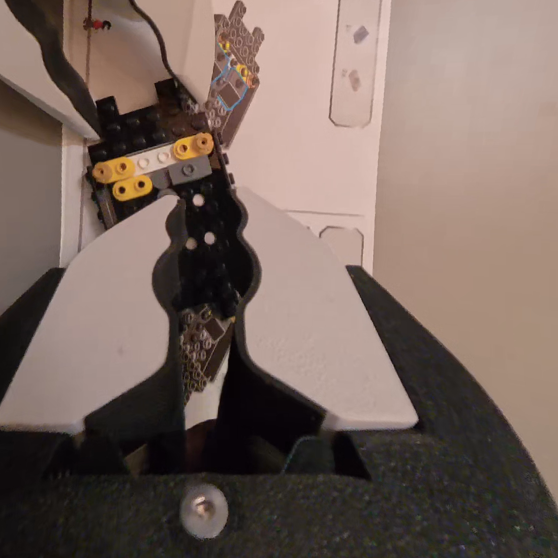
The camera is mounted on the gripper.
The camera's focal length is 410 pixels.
What's the depth to the surface at <354, 70> (cm)? Reply in plain English. -> Roughly 16.3 centimeters.
Does the surface at <484, 204> fall at a range of less than 8 centimeters from the camera? -> No.
Which has the larger distance to the camera, the surface at <159, 113> or the surface at <475, 526>? Reply in plain English. -> That would be the surface at <159, 113>.
How much farther from the viewer is the surface at <482, 42> than the surface at <344, 485> (cm)? Reply in plain English. -> Depth difference is 11.1 centimeters.
Would you say the surface at <138, 94> sits under 26 centimeters away from the camera? -> Yes.
Say how far the surface at <484, 204> is from the surface at <354, 70>. (Unit: cm) Reply in plain English. -> Roughly 7.6 centimeters.
Can you measure the surface at <482, 42> to the surface at <159, 113> (cm)? Reply in plain English. -> 13.2 centimeters or so.
